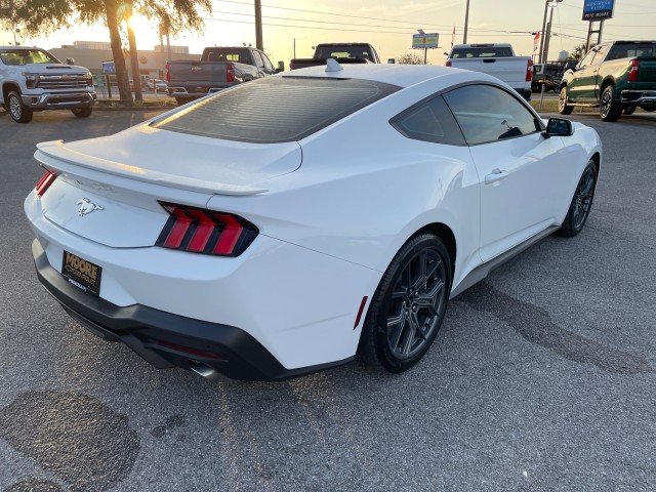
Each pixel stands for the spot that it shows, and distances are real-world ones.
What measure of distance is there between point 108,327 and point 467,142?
2.17 meters

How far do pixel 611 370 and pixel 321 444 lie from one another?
165 cm

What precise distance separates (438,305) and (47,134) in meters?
11.7

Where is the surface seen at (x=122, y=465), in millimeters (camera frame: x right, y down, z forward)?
(-839, 897, 2082)

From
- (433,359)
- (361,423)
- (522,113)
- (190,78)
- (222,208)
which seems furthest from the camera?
(190,78)

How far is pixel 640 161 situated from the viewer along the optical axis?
28.7ft

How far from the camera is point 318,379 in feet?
8.79

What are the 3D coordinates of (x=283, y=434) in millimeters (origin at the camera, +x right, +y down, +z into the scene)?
(-200, 843, 2287)

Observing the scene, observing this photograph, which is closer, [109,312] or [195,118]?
[109,312]

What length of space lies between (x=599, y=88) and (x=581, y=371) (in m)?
13.4

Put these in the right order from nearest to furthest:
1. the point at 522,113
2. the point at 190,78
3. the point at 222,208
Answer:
the point at 222,208 < the point at 522,113 < the point at 190,78

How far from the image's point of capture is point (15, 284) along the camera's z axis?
3.74 meters

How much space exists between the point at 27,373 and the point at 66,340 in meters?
0.35

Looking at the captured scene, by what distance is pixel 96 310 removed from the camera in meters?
2.14

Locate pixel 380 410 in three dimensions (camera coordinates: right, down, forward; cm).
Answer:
(25, 79, 244)

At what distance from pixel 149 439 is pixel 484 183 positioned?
2.21 metres

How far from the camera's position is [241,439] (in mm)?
2252

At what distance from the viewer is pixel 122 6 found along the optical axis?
18.0m

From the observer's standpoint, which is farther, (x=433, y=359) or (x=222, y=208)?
(x=433, y=359)

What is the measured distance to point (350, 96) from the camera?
2.82m

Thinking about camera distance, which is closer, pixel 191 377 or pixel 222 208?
pixel 222 208

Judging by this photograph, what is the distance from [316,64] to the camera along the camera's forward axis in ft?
42.6

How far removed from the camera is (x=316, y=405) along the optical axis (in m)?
2.48
